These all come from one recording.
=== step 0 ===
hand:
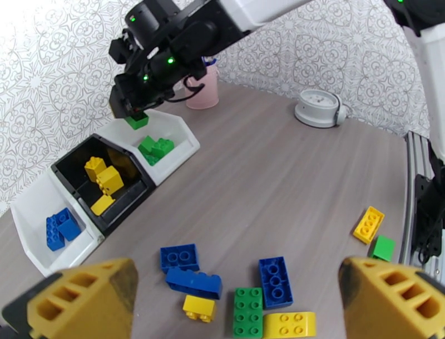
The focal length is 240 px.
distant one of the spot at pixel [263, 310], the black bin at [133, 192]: The black bin at [133, 192].
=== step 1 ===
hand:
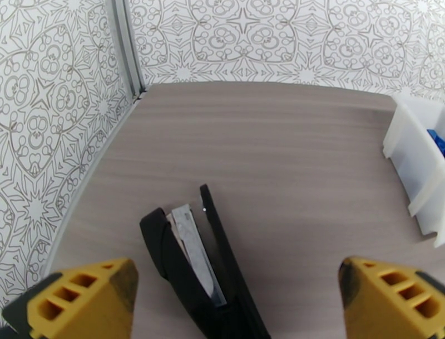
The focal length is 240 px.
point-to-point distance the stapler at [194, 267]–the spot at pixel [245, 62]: 37.1 cm.
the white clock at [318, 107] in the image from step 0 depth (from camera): 50.9 cm.
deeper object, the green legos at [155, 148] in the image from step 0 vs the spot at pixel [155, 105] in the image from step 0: The green legos at [155, 148] in the image from step 0.
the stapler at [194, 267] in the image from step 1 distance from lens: 15.9 cm.
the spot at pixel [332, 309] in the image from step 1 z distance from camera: 14.7 cm.
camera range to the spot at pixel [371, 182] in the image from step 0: 38.4 cm.
